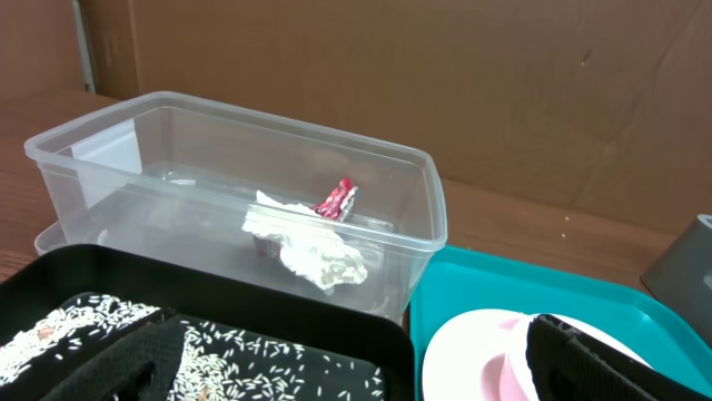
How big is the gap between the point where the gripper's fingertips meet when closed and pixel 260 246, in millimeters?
193

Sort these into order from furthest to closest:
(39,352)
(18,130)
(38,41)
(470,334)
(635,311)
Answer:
(38,41) > (18,130) > (635,311) > (470,334) > (39,352)

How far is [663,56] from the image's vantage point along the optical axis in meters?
0.49

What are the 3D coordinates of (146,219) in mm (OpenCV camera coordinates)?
(-166, 15, 283)

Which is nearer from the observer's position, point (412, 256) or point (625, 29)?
point (412, 256)

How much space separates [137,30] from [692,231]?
2.793 feet

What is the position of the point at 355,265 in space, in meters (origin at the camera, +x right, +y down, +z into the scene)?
(-0.001, 0.049, 0.278)

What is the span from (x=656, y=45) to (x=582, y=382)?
60.0 centimetres

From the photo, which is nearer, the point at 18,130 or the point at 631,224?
the point at 18,130

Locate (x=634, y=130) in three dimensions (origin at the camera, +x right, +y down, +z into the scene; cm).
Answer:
(42.1, -10.7, 54.3)

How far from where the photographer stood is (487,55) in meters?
0.52

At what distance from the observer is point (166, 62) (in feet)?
2.04

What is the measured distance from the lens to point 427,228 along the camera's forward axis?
293 mm

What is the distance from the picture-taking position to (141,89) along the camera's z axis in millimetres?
657

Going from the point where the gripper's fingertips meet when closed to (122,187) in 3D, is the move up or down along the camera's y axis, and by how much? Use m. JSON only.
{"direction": "up", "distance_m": 0.043}

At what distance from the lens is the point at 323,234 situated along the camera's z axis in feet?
0.83

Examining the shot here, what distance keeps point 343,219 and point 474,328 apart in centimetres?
16.6

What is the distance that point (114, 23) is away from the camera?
1.996 ft

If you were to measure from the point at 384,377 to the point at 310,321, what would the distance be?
0.224 feet

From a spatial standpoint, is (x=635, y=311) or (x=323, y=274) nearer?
(x=323, y=274)

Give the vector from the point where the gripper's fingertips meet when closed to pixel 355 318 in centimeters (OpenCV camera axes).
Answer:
(0.0, 5.1, 16.9)

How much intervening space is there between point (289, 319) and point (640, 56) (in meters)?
0.57

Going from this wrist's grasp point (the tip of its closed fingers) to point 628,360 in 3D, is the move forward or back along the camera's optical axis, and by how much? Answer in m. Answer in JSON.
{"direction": "back", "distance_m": 0.028}

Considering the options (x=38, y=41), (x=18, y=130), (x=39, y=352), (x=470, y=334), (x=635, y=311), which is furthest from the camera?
(x=38, y=41)

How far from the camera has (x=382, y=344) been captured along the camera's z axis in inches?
10.55

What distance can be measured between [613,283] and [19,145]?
724 mm

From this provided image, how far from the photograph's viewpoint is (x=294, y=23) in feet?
1.80
